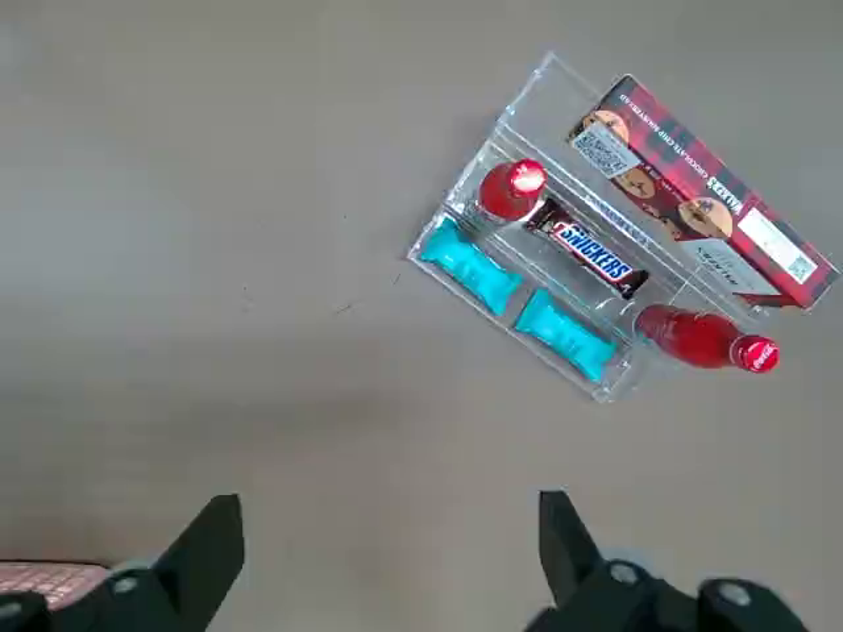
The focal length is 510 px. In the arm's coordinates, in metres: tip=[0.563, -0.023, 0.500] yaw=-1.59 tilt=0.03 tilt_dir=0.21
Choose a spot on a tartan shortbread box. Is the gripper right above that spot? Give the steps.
Tartan shortbread box: at (721, 223)
Spot straight below the gripper: (420, 327)
Error right in the image ≈ 0.241 m
Error up in the image ≈ 0.107 m
Image right, in the arm's axes = (cos(yaw), sin(yaw)) = (cos(-1.59), sin(-1.59)) = (-0.019, -1.000)
Image up, in the arm's axes = (-sin(yaw), cos(yaw)) = (1.000, -0.019)
Move = error right × image right + error up × image up = 0.241 × (-0.019, -1.000) + 0.107 × (1.000, -0.019) = (0.102, -0.243) m
New position = tip + move = (0.563, -0.023) + (0.102, -0.243) = (0.665, -0.266) m
Distance to move = √(0.102² + (-0.243)²) = 0.264 m
Lined up (within 0.02 m)? 0.264 ≥ 0.02, so no
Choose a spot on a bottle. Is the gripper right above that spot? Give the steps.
Bottle: at (706, 341)
Spot straight below the gripper: (420, 327)
Error right in the image ≈ 0.249 m
Error up in the image ≈ 0.009 m, ignoring height (the point only appears below the landing spot because of the viewpoint)
Image right, in the arm's axes = (cos(yaw), sin(yaw)) = (cos(-1.59), sin(-1.59)) = (-0.019, -1.000)
Image up, in the arm's axes = (-sin(yaw), cos(yaw)) = (1.000, -0.019)
Move = error right × image right + error up × image up = 0.249 × (-0.019, -1.000) + 0.009 × (1.000, -0.019) = (0.004, -0.249) m
New position = tip + move = (0.563, -0.023) + (0.004, -0.249) = (0.567, -0.272) m
Distance to move = √(0.004² + (-0.249)²) = 0.249 m
Lined up (within 0.02 m)? 0.249 ≥ 0.02, so no
